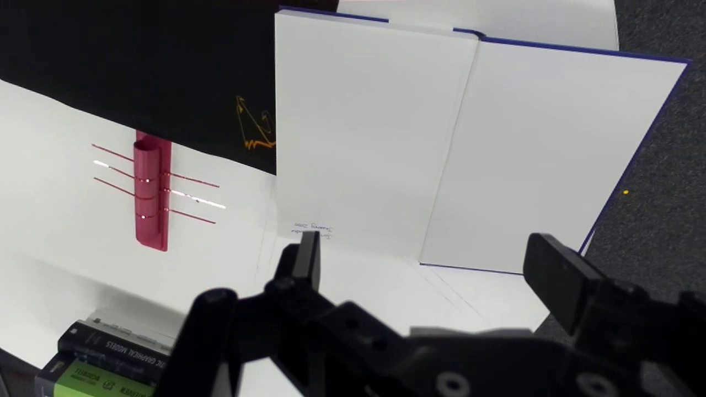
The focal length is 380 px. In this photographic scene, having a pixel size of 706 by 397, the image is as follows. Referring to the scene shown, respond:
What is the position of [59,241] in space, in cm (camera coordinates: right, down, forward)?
(-44.5, 6.7, 58.4)

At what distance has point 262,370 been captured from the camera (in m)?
0.685

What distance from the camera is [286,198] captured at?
434 mm

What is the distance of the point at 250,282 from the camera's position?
574mm

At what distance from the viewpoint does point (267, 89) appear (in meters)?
0.400

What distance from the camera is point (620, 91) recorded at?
34.4 cm

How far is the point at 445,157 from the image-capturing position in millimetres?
383

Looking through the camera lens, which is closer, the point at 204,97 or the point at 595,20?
the point at 595,20

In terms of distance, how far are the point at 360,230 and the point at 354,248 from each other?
0.030 m

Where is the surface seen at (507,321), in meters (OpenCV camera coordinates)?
(0.227, 0.176, 0.536)

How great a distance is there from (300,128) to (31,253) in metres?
0.540

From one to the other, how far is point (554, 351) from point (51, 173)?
622mm

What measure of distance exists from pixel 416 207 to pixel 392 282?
0.153m

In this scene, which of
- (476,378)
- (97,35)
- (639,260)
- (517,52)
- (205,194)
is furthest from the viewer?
(639,260)

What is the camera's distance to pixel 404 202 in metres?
0.417

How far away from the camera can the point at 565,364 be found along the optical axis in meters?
0.078

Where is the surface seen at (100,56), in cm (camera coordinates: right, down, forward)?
(-26.6, -15.2, 40.6)

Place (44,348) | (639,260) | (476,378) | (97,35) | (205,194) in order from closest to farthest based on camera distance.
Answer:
(476,378) < (97,35) < (205,194) < (44,348) < (639,260)

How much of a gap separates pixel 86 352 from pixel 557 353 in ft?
2.403

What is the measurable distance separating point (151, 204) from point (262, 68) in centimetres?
24.4

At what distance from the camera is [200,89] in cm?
40.9

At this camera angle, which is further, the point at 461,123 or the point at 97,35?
the point at 97,35
